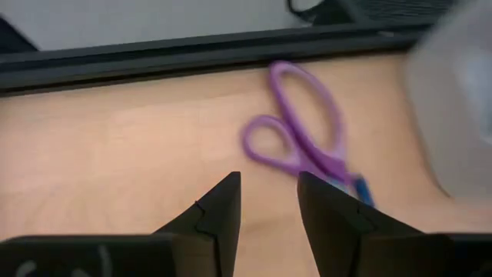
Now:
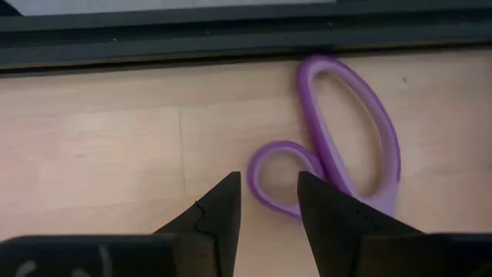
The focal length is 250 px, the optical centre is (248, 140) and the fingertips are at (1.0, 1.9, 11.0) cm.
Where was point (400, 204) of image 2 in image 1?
[350, 157]
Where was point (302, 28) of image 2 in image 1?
[267, 44]
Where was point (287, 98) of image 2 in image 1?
[264, 91]
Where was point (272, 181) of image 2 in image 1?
[261, 145]
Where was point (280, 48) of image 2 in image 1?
[254, 57]
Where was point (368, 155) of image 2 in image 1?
[324, 124]
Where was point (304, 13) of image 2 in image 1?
[267, 35]
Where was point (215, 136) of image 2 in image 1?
[217, 118]
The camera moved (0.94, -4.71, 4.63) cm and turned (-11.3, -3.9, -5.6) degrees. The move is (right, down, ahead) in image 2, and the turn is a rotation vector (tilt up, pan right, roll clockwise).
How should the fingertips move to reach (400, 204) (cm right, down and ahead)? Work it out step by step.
Match in image 1: (350, 157)
Lens distortion: small
Without the rotation = (350, 157) rotated by (11.3, 3.9, 5.6) degrees = (371, 118)
Disparity in y = 118 − 204 = -86 px
Pixels from centre = 118 − 140 = -22 px
Depth = (focal length × move down − pixels from centre × move ahead) / disparity = (250 × (-4.71) − (-22) × 4.63) / (-86) = (-1177.5 − (-101.86)) / (-86) = -1075.64 / (-86) = 12.5 cm
Right of the camera = (x − centre x) × depth / focal length = (400 − 248) × 12.5 / 250 = 7.6 cm
Down from the camera = (y − centre y) × depth / focal length = (204 − 140) × 12.5 / 250 = 3.2 cm
Offset = (right, down, depth) − fingertips = (7.6, 3.2, 12.5) − (1.0, 1.9, 11.0) = (6.6, 1.3, 1.5) cm
Between the fingers? no
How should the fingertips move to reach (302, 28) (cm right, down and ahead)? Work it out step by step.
Match in image 1: (267, 44)
Lens distortion: small
Without the rotation = (267, 44) rotated by (11.3, 3.9, 5.6) degrees = (300, -16)
Disparity in y = -16 − 28 = -44 px
Pixels from centre = -16 − 140 = -156 px
Depth = (focal length × move down − pixels from centre × move ahead) / disparity = (250 × (-4.71) − (-156) × 4.63) / (-44) = (-1177.5 − (-722.28)) / (-44) = -455.22 / (-44) = 10.3 cm
Right of the camera = (x − centre x) × depth / focal length = (302 − 248) × 10.3 / 250 = 2.2 cm
Down from the camera = (y − centre y) × depth / focal length = (28 − 140) × 10.3 / 250 = -4.6 cm
Offset = (right, down, depth) − fingertips = (2.2, -4.6, 10.3) − (1.0, 1.9, 11.0) = (1.2, -6.5, -0.7) cm
Between the fingers? no
